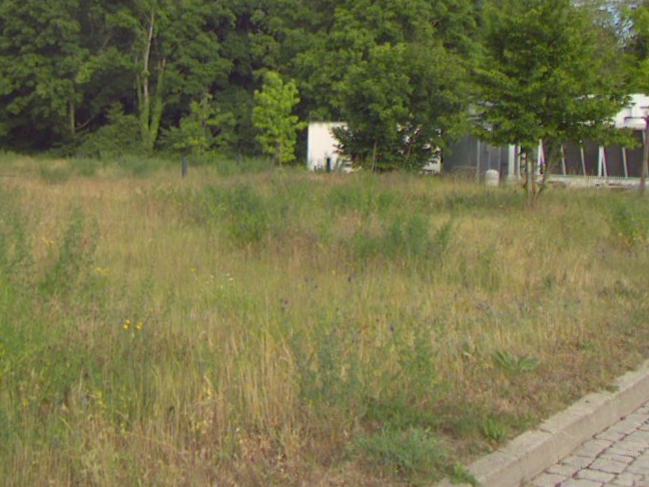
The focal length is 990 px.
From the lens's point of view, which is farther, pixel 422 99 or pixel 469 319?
pixel 422 99

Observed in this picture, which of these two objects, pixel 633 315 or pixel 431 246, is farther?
pixel 431 246

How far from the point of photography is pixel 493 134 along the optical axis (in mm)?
18730

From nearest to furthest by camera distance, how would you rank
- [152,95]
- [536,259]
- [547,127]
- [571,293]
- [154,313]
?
1. [154,313]
2. [571,293]
3. [536,259]
4. [547,127]
5. [152,95]

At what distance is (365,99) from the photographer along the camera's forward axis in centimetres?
3754

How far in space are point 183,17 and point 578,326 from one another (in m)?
66.4

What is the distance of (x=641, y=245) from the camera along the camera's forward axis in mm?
13869

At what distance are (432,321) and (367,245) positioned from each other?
3223 mm

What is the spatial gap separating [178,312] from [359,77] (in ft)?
101

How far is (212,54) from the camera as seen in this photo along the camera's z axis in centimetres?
7608

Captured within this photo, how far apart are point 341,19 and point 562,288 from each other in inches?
1927

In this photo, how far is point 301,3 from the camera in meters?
62.4

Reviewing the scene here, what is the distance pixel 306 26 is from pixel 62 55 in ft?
58.0

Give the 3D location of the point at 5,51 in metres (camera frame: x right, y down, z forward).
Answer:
(-24.84, -14.39, 74.27)

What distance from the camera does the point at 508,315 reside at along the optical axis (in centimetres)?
802

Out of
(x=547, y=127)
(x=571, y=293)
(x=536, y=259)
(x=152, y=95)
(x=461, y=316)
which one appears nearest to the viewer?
(x=461, y=316)

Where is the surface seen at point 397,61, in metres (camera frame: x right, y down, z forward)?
(2.59, -6.54, 37.74)

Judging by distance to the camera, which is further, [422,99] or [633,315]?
[422,99]

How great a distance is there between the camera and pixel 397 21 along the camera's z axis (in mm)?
56442

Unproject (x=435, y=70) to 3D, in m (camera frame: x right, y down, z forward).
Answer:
(3.95, -6.15, 37.52)

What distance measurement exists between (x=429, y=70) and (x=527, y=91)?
19.2 meters

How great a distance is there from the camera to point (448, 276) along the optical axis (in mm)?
10743

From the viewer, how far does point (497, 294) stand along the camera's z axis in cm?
999
